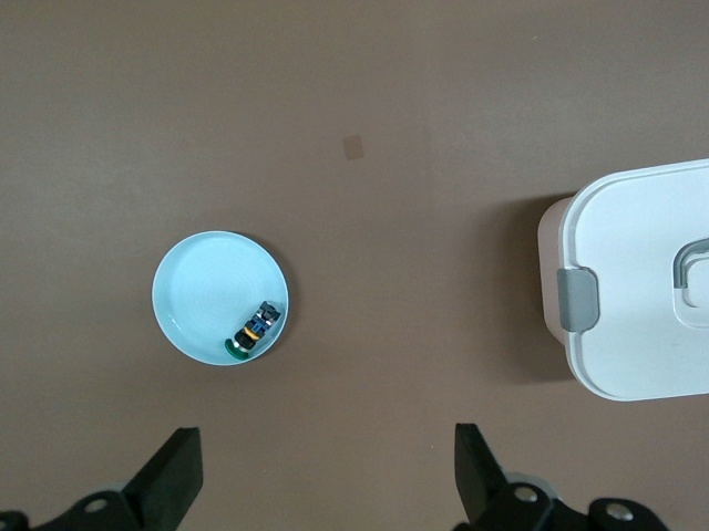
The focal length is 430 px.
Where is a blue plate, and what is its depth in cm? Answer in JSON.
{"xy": [213, 281], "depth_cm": 58.7}
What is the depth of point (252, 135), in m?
0.562
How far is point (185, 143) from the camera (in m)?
0.565
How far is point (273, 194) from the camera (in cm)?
57.2
